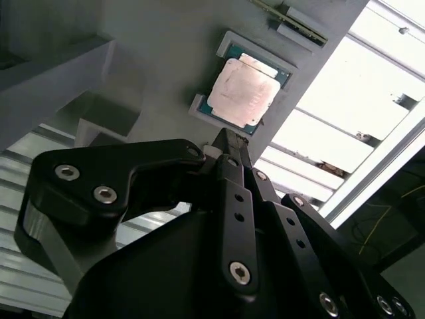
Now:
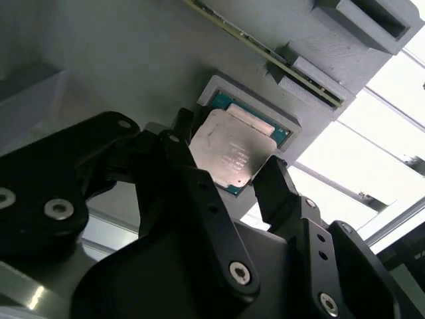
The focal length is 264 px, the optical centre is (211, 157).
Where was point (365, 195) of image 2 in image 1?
[362, 135]
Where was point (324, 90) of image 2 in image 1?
[312, 32]
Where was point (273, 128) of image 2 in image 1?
[276, 71]
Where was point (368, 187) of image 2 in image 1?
[364, 127]
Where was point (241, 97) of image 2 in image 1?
[250, 47]
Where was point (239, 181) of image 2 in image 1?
[253, 120]
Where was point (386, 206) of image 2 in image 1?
[380, 141]
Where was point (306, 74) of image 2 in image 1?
[298, 19]
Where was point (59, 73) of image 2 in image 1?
[109, 42]
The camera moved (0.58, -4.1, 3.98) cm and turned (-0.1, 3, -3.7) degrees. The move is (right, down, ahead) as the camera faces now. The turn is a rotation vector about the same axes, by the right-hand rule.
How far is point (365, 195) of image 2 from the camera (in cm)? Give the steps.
In image 1: (362, 135)
Lens distortion: small
Without the rotation = (362, 135) rotated by (0.1, -3, 3.7) degrees = (345, 144)
Shift in y = 144 - 195 = -51 px
Pixels from centre = 144 - 157 = -13 px
Depth = (focal length × move down - pixels from centre × move ahead) / shift = (264 × (-4.1) - (-13) × 3.98) / (-51) = (-1082.4 - (-51.74)) / (-51) = -1030.66 / (-51) = 20.2 cm
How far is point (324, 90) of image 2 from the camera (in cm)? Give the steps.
In image 1: (312, 32)
Lens distortion: small
Without the rotation = (312, 32) rotated by (0.1, -3, 3.7) degrees = (304, 40)
Shift in y = 40 - 90 = -50 px
Pixels from centre = 40 - 157 = -117 px
Depth = (focal length × move down - pixels from centre × move ahead) / shift = (264 × (-4.1) - (-117) × 3.98) / (-50) = (-1082.4 - (-465.66)) / (-50) = -616.74 / (-50) = 12.3 cm
